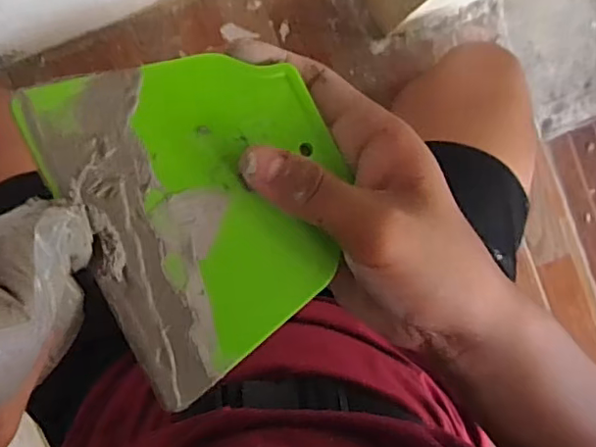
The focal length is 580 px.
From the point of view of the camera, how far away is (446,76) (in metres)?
0.72

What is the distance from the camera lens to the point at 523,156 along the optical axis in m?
0.68

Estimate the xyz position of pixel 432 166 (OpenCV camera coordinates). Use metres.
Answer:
(0.053, -0.023, 0.229)

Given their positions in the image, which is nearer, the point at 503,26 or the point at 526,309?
the point at 526,309

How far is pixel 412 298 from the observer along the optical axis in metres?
0.22

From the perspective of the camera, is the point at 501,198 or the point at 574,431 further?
the point at 501,198

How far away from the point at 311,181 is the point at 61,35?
0.62 metres

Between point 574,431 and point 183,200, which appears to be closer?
point 183,200

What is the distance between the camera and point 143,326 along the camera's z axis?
0.21m

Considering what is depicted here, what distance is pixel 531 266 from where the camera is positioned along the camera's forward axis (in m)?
0.86

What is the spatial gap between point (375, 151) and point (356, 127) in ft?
0.04

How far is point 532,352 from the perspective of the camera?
0.842 feet

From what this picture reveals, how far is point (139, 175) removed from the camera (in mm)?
215

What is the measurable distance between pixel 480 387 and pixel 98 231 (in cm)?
18.9

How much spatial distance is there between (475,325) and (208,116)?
5.32 inches

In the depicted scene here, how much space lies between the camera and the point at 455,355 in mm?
254

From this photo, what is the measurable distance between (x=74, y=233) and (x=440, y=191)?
0.14 m

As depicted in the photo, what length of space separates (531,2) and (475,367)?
0.73 m

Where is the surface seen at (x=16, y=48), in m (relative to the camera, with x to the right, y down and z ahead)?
(-0.342, -0.213, 0.685)

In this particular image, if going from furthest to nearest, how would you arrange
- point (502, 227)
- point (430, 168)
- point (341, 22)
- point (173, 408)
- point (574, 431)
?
point (341, 22) > point (502, 227) > point (574, 431) > point (430, 168) > point (173, 408)

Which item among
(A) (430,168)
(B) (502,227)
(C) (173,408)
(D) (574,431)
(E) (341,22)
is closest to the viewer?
(C) (173,408)

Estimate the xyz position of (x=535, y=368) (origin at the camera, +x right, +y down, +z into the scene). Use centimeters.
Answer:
(10.8, 6.6, 26.6)

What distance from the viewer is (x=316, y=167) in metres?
0.21
